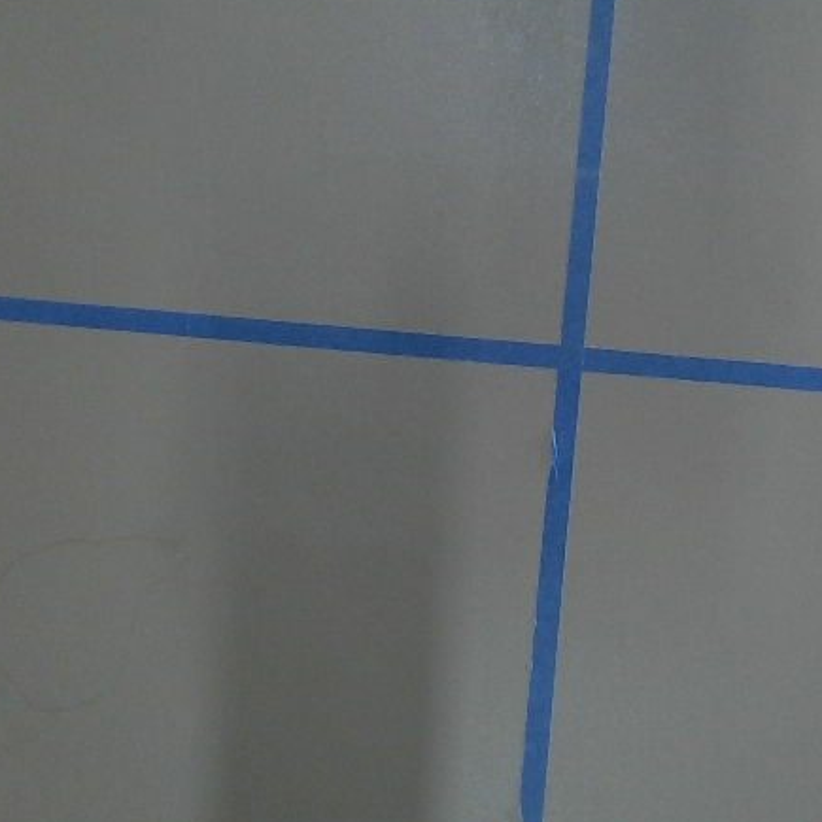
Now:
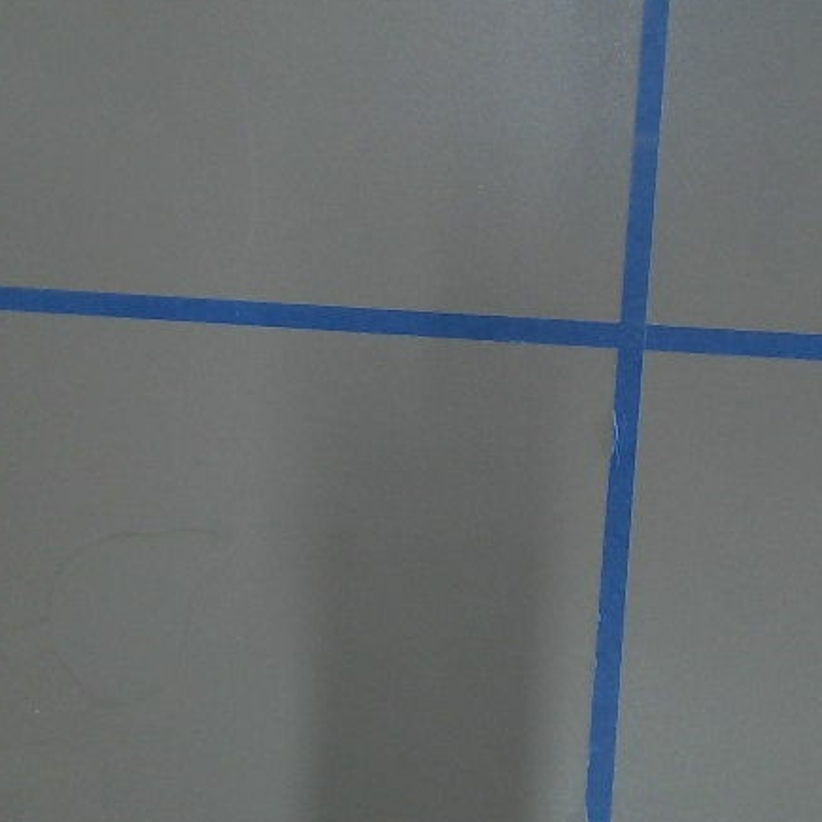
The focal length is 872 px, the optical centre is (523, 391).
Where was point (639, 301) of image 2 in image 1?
[578, 325]
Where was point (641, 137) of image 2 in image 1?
[583, 172]
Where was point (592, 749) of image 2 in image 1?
[526, 747]
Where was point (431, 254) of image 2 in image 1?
[382, 274]
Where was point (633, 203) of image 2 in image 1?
[575, 233]
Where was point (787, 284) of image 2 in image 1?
[713, 313]
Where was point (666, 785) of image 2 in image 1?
[595, 780]
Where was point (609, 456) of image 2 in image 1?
[547, 470]
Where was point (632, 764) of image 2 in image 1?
[563, 761]
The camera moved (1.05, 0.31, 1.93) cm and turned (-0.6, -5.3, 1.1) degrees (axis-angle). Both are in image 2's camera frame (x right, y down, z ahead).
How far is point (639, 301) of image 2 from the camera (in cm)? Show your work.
In image 1: (578, 325)
Lens distortion: small
Corrected for the turn = (578, 325) rotated by (0.6, 5.3, -1.1) degrees = (658, 313)
Shift in x = 658 − 639 = 19 px
Pixels from centre = 658 − 523 = 135 px
Depth = (focal length × move right − pixels from centre × move ahead) ÷ shift = (872 × 1.05 − 135 × 1.93) ÷ 19 = (915.6 − 260.55) ÷ 19 = 655.05 ÷ 19 = 34.5 cm
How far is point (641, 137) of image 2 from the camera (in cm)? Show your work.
In image 1: (583, 172)
Lens distortion: small
Corrected for the turn = (583, 172) rotated by (0.6, 5.3, -1.1) degrees = (661, 158)
Shift in y = 158 − 137 = 21 px
Pixels from centre = 158 − 391 = -233 px
Depth = (focal length × move down − pixels from centre × move ahead) ÷ shift = (872 × 0.31 − (-233) × 1.93) ÷ 21 = (270.32 − (-449.69)) ÷ 21 = 720.01 ÷ 21 = 34.3 cm
